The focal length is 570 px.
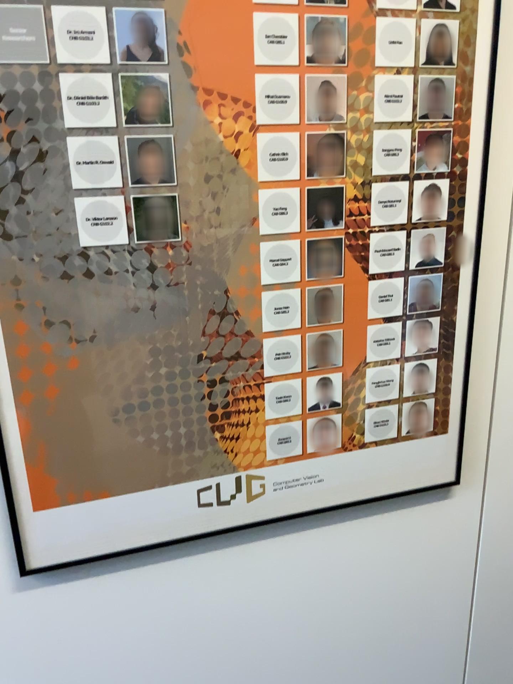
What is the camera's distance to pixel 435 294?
113 centimetres

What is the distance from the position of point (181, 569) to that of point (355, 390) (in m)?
0.50

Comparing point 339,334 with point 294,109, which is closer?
point 294,109

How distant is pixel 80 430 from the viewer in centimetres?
99

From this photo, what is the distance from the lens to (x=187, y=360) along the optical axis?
1.01m

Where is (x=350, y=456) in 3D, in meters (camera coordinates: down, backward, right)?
(0.25, -1.17, 0.19)

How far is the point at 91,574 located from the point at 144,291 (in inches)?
22.2

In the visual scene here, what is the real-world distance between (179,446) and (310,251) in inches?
16.9

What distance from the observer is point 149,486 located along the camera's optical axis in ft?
3.47

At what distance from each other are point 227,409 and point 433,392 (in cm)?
44

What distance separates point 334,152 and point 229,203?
20cm

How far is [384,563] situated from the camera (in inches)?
51.5

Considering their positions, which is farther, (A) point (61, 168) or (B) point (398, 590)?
(B) point (398, 590)

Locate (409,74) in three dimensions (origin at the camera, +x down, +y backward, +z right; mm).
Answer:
(-450, -988, 266)

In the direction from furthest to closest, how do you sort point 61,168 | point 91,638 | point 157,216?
point 91,638, point 157,216, point 61,168

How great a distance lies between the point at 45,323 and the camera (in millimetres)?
926

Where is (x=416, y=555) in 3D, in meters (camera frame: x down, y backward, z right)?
(0.52, -1.33, 0.38)

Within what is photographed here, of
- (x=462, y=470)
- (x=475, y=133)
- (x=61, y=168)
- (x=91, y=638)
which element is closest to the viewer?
(x=61, y=168)

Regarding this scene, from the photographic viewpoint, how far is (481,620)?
57.2 inches

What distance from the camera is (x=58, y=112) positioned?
0.85 m

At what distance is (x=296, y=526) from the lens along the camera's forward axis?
1208 mm

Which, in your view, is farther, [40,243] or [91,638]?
[91,638]

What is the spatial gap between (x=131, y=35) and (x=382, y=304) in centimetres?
63
